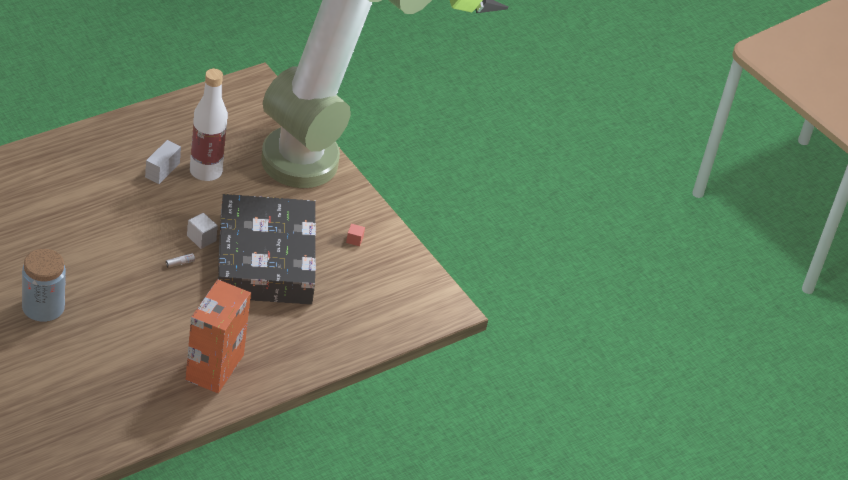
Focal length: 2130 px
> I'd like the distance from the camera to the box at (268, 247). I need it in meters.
3.7 metres.
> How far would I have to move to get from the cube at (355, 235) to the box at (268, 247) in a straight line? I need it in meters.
0.2 metres.
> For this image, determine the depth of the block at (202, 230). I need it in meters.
3.8 metres.
